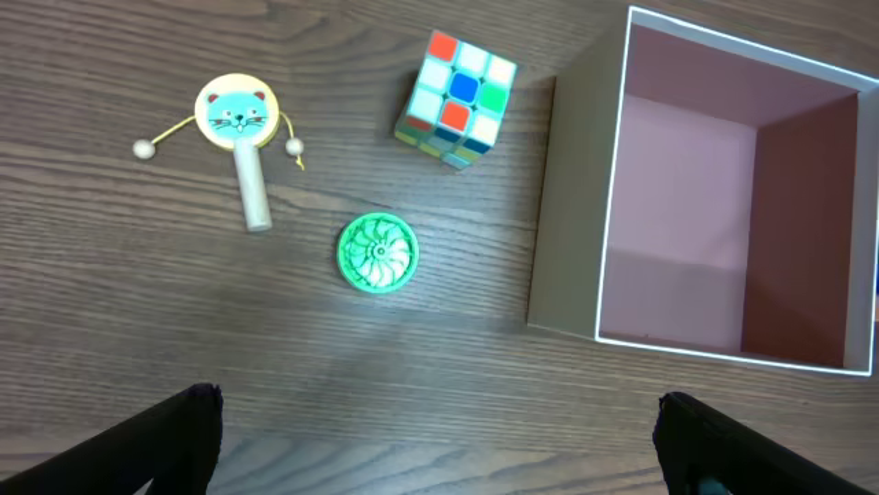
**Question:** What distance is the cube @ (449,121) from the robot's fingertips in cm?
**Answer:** 19.9cm in a straight line.

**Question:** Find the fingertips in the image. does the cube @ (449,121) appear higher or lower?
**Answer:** The cube @ (449,121) is higher in the image.

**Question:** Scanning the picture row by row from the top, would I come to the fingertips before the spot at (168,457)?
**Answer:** Yes.

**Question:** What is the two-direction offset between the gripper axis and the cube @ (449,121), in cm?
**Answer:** Move 0.5cm right and 2.4cm up.

